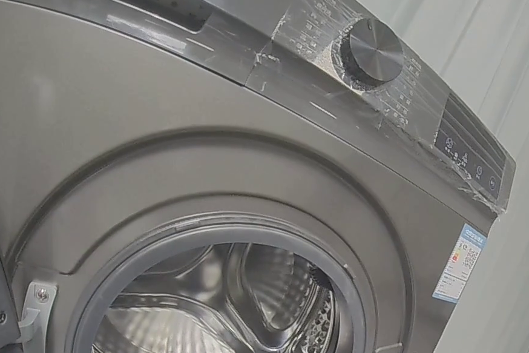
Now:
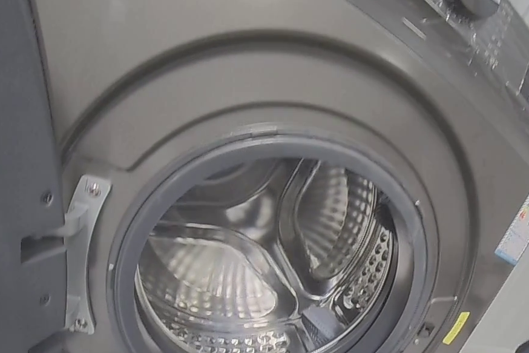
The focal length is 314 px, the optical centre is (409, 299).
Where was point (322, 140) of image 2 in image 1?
[246, 223]
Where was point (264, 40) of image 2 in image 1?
[179, 138]
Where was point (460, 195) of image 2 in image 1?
[389, 250]
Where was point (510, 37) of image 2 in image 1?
[420, 92]
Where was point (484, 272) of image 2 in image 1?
[424, 317]
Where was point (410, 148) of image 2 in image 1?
[333, 216]
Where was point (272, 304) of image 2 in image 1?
out of view
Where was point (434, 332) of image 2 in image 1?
out of view
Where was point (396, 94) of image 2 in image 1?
[311, 169]
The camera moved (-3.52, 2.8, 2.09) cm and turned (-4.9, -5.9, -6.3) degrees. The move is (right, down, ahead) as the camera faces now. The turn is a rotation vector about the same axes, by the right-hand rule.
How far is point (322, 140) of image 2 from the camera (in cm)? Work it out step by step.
Same point in image 1: (246, 223)
Lens distortion: too large to triangulate
Depth ≈ 22.9 cm
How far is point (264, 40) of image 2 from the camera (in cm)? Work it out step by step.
Same point in image 1: (179, 138)
Lens distortion: too large to triangulate
Depth ≈ 16.6 cm
